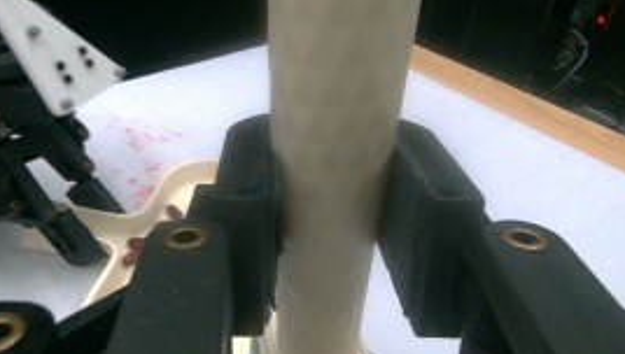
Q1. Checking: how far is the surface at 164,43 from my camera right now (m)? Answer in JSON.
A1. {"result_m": 1.175}

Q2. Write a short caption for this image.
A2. Robot gripper grasping a cream cylinder

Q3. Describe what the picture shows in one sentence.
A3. A black robot gripper holds an upright cream-coloured cylinder with a faceted pattern, while another robot gripper on the left reaches to a cream tray holding a few reddish-brown pieces on a white surface.

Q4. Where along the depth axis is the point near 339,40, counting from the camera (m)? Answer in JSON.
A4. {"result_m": 0.074}

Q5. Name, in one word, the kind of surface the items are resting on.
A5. Table

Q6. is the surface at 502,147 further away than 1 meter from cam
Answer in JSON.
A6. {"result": false}

